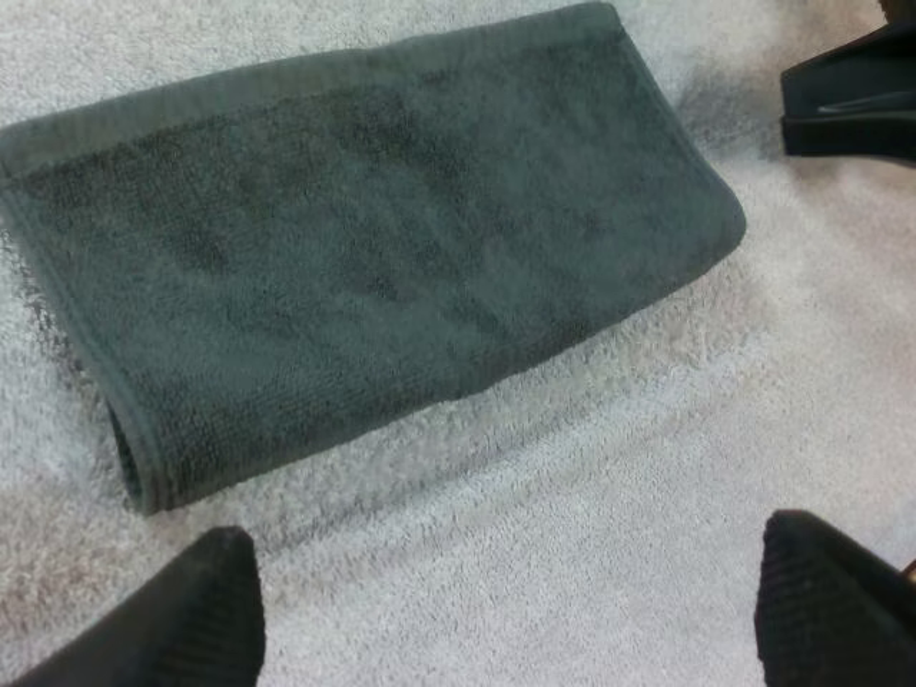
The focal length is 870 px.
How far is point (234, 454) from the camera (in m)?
0.272
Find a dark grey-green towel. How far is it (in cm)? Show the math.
Location: (291, 254)
Endpoints: (312, 56), (443, 399)
Size in pixels = √((443 − 312)² + (399 − 56)²) = 367 px
Physical size ≈ 13.7 cm
Depth = focal length × physical size ÷ size in pixels = 870 × 13.7 ÷ 367 = 32.5 cm
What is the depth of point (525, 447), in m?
0.352
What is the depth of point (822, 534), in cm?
8.8
